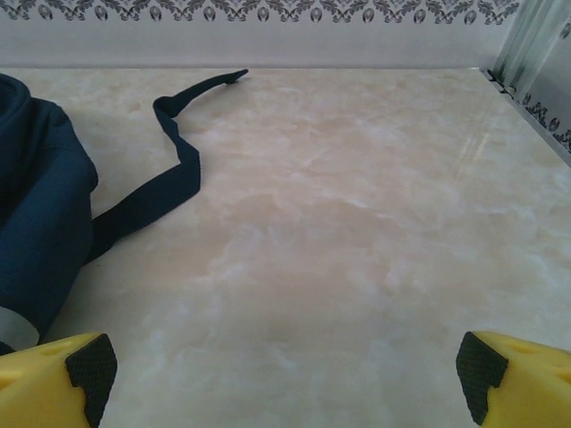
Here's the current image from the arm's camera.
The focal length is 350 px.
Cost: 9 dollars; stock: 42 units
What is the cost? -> 9 dollars
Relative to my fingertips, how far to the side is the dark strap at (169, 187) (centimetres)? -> 7.9 to the left
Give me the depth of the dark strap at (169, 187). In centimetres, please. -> 23.9
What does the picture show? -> A gripper's yellow and black fingertips frame a beige marbled surface with dark fabric on the left and a patterned border behind it.
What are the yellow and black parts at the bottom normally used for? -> They are gripper fingers used for grasping and holding things.
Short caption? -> A dark blue cloth with a trailing strap lies on a beige marbled surface.
